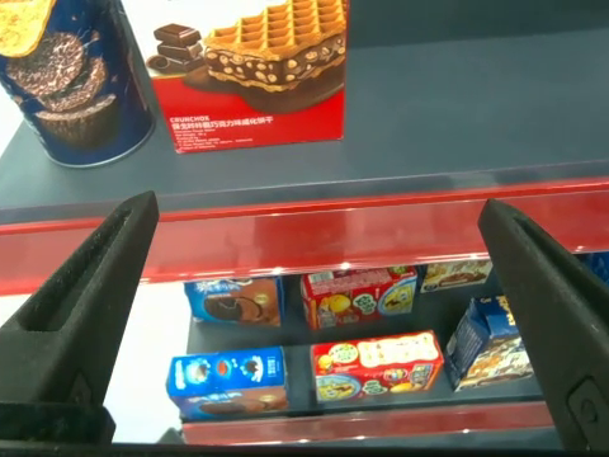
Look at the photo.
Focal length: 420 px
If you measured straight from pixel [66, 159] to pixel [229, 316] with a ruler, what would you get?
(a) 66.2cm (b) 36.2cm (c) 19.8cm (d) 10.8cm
b
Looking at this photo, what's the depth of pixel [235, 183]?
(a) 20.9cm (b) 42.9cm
a
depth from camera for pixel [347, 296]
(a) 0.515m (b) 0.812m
a
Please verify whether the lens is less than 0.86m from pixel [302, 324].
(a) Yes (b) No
a
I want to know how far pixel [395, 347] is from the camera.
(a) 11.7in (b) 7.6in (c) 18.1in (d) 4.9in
c
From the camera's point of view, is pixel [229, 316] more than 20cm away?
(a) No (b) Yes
b
